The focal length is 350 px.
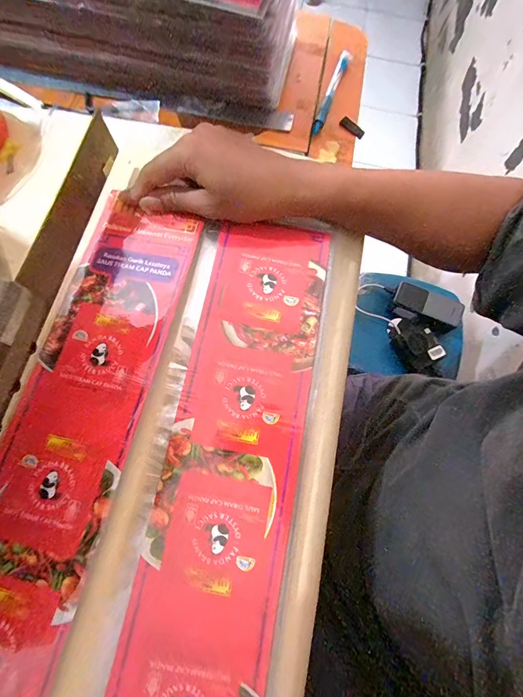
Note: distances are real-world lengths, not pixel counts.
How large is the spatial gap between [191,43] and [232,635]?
1.682ft

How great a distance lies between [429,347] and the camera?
67.4 centimetres

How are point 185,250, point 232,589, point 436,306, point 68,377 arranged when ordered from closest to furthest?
point 232,589 < point 68,377 < point 185,250 < point 436,306

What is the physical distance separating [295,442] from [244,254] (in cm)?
17.6

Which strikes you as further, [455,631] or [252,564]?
[455,631]

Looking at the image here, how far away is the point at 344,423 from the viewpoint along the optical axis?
467mm

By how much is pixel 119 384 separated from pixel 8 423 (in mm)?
93

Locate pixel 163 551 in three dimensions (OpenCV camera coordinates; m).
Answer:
(-0.072, 0.150, 0.258)

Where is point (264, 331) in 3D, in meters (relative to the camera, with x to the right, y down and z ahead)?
(0.003, -0.015, 0.308)

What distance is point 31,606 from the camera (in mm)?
245

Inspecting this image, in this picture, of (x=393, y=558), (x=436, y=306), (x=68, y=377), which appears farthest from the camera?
(x=436, y=306)

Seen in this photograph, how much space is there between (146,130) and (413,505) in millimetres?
490

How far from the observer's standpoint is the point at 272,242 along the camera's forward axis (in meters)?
0.331

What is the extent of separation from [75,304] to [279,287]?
18.6cm

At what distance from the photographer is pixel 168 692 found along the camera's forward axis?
236 millimetres

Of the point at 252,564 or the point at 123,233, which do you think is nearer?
the point at 252,564

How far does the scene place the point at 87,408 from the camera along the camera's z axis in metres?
0.288

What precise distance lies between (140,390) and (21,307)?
10.4 centimetres

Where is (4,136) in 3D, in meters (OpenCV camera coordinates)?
(-0.269, -0.222, 0.365)

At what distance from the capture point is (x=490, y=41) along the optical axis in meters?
1.070

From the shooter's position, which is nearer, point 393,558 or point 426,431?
point 393,558

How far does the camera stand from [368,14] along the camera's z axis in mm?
1934

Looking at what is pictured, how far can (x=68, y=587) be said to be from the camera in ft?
0.816
